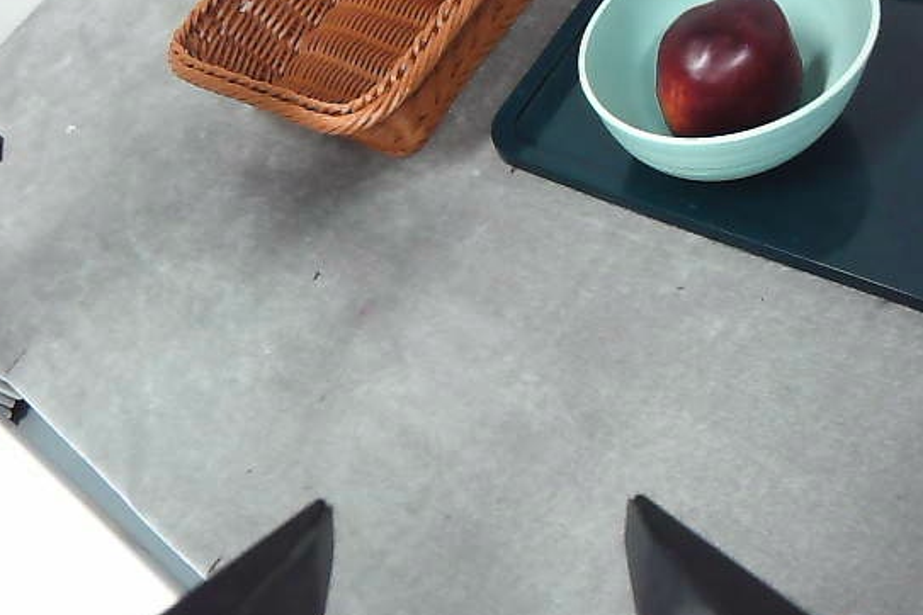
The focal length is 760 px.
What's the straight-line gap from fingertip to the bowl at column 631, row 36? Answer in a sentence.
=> Right now, the bowl at column 631, row 36 is 30.6 centimeters from the gripper tips.
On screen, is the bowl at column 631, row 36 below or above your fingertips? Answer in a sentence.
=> The bowl at column 631, row 36 appears above the fingertips in the camera image.
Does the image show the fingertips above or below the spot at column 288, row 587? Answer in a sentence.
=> In the image, the fingertips are above the spot at column 288, row 587.
